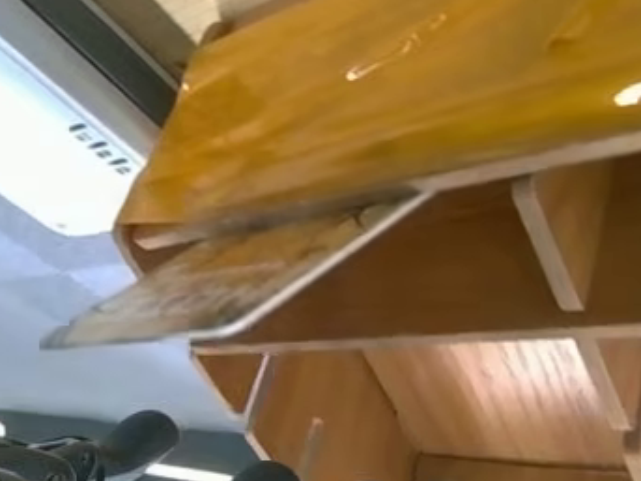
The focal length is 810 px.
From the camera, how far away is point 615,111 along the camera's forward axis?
10.8 cm

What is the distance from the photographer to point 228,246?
0.152 metres

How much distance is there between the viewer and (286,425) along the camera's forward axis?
0.691 feet

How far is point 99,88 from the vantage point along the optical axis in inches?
8.36

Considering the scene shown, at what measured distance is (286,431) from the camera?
210 millimetres
